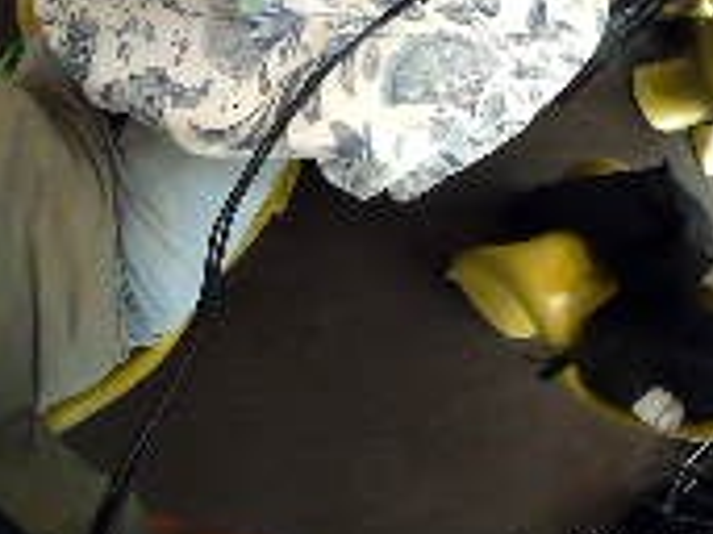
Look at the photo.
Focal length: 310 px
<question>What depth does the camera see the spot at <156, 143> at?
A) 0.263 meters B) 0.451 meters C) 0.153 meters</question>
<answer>A)</answer>
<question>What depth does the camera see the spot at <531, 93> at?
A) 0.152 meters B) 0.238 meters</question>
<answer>B)</answer>
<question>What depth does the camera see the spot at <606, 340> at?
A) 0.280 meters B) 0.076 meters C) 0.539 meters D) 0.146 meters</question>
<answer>C)</answer>
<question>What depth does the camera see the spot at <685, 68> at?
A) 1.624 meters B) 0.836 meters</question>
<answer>B)</answer>
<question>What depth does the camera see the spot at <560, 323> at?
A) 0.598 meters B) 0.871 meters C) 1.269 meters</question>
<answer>A)</answer>
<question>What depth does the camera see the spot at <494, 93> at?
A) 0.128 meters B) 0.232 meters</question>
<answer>B)</answer>
